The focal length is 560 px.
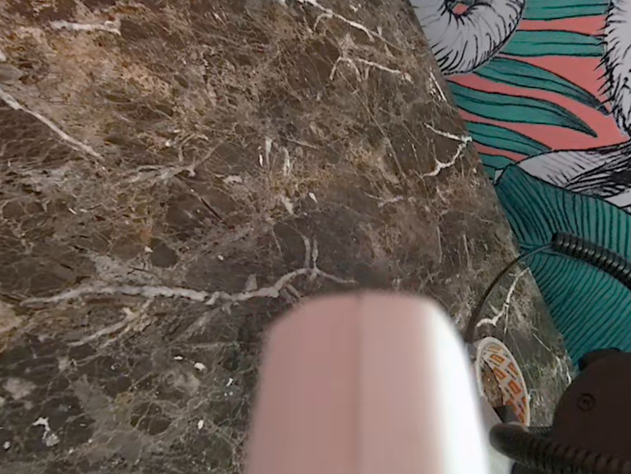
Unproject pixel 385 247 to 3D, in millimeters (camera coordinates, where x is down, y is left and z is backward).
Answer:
(9, -62, -479)

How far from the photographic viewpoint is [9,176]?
285 mm

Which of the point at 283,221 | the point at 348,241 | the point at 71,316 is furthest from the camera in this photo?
the point at 348,241

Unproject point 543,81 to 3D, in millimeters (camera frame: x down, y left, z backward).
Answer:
(-194, -306, -724)

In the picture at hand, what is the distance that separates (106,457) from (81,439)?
0.043 ft

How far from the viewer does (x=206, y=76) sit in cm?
40.6

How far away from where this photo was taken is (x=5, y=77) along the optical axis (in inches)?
11.97

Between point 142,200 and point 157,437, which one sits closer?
point 157,437

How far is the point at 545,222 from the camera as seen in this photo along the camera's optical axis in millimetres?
747

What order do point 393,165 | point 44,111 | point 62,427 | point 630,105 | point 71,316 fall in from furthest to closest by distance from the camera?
1. point 630,105
2. point 393,165
3. point 44,111
4. point 71,316
5. point 62,427

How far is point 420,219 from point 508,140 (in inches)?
11.72

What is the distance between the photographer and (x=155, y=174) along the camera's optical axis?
0.343m

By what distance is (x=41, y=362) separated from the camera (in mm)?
259

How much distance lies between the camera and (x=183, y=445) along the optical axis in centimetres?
28.6

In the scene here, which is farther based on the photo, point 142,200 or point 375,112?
point 375,112

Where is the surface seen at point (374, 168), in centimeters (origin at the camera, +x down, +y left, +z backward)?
(-5.8, -5.6, -51.5)

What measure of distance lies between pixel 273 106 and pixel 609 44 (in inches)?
18.69

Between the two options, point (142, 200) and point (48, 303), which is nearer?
point (48, 303)

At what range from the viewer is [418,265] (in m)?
0.507

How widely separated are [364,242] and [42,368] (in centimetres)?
26.1

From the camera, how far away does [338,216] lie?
0.448 metres

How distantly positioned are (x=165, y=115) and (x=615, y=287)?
0.608m

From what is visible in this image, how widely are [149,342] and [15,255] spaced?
0.226ft
